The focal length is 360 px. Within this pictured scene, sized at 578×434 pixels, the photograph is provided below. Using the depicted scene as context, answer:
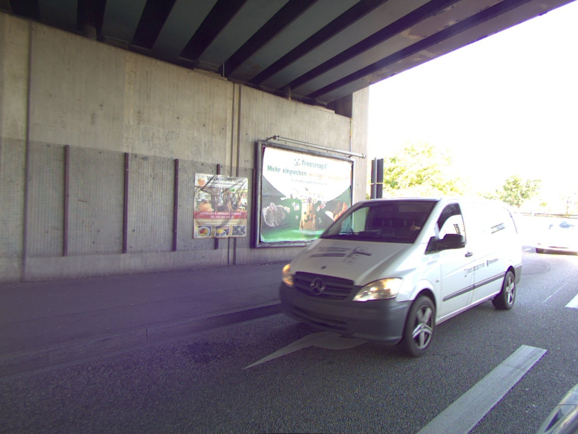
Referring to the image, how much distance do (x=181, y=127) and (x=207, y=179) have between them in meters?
1.28

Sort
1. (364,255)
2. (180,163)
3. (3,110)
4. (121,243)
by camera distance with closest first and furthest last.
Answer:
(364,255), (3,110), (121,243), (180,163)

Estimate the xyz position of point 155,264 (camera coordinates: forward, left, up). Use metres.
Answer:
(7.86, 2.90, -0.99)

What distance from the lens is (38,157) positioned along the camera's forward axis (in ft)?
21.2

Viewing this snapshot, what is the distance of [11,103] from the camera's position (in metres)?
6.24

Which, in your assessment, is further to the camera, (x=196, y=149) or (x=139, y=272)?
(x=196, y=149)

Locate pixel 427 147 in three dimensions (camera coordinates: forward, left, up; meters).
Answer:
(60.67, -23.68, 11.30)

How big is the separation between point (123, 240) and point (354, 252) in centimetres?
521

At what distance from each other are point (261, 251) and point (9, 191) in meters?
5.48

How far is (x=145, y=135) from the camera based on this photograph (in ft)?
25.1

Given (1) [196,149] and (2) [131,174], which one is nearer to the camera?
(2) [131,174]

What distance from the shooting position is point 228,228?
885 centimetres

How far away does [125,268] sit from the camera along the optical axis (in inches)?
294

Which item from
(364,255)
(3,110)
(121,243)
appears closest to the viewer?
(364,255)

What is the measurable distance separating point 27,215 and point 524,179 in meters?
56.4

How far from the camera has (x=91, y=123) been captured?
7.00m

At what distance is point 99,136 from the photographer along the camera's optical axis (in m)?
7.11

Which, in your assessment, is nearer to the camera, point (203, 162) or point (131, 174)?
point (131, 174)

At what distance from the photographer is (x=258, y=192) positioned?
370 inches

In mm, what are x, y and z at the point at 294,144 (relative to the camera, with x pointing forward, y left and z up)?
(10293, -166, 1994)

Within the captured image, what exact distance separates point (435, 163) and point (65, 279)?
5732 cm

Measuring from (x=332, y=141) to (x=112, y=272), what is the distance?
7220 mm

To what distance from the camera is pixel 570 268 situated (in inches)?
433
